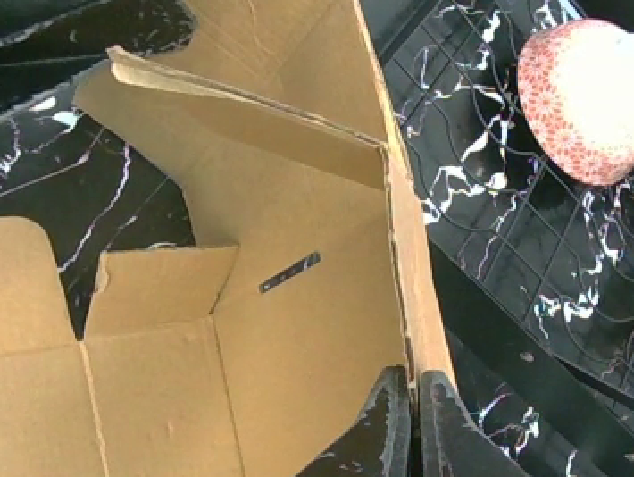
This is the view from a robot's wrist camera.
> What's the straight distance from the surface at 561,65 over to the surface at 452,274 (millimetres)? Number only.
182
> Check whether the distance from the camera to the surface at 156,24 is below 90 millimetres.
Nope
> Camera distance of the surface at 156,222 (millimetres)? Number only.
342
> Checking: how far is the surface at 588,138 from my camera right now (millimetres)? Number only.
429
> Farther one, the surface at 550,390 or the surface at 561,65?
surface at 561,65
